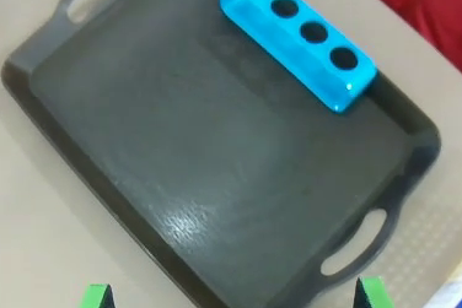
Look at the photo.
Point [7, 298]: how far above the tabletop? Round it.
0 in

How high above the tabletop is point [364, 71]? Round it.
2 in

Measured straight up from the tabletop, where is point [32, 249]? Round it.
0 in

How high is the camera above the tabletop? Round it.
17 in

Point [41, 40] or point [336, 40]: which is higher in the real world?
point [336, 40]

